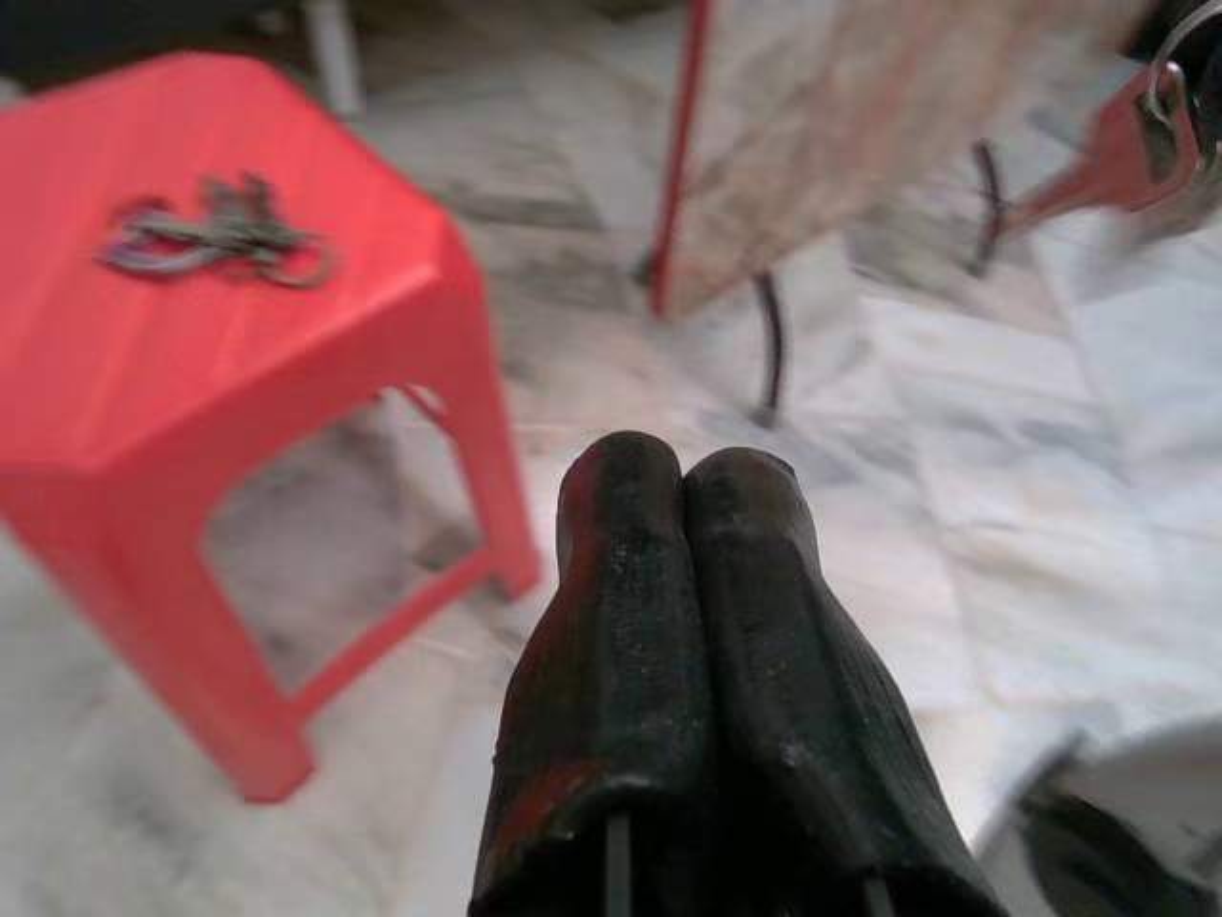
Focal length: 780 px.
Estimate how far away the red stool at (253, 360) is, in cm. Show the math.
Real size ~ 28.3 cm
Opposite edges: (32, 551), (434, 204)
Apparent size = sqrt((434 - 32)**2 + (551 - 204)**2) = 531 px
Distance = focal length * real size / apparent size = 780 * 28.3 / 531 = 41.6 cm
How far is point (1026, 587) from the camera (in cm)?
86.9
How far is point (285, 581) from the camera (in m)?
0.816
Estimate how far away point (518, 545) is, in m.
0.708
